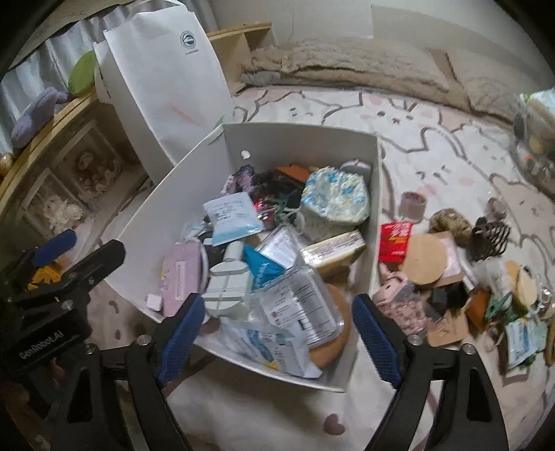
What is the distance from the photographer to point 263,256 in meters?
0.236

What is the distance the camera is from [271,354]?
0.168 m

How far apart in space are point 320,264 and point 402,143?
16.02 inches

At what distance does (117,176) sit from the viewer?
0.458 meters

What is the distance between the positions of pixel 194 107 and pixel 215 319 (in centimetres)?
37.2

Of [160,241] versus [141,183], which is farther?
[141,183]

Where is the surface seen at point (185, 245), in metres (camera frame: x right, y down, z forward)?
(-0.117, 0.009, 0.248)

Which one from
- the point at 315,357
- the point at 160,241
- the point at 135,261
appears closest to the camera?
the point at 315,357

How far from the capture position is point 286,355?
15.4 cm

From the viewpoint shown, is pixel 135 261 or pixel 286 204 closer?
pixel 135 261

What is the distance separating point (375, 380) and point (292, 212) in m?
0.229

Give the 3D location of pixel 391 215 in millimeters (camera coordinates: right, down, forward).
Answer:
(177, -37, 305)

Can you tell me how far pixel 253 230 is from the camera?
254 mm

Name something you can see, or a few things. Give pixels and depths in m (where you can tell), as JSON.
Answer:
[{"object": "clear plastic packet", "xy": [302, 305]}, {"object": "bunny-print bed sheet", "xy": [434, 139], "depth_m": 0.390}, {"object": "open white cardboard box", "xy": [305, 146], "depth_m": 0.315}]

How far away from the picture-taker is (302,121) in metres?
0.496

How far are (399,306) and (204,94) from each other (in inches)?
18.97

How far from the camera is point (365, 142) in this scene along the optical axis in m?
0.271

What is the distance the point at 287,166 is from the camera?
359mm
